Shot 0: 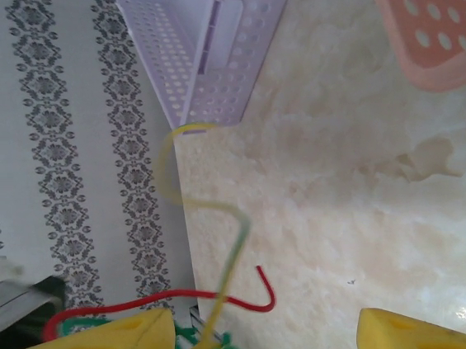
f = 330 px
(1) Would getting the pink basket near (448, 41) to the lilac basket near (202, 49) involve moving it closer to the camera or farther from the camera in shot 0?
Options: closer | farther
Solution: farther
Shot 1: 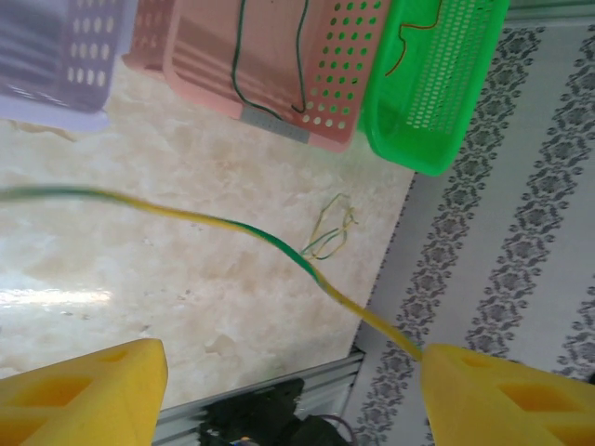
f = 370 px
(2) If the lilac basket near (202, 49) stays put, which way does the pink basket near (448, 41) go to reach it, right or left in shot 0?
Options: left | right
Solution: left
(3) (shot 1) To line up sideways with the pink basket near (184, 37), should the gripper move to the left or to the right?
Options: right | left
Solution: left
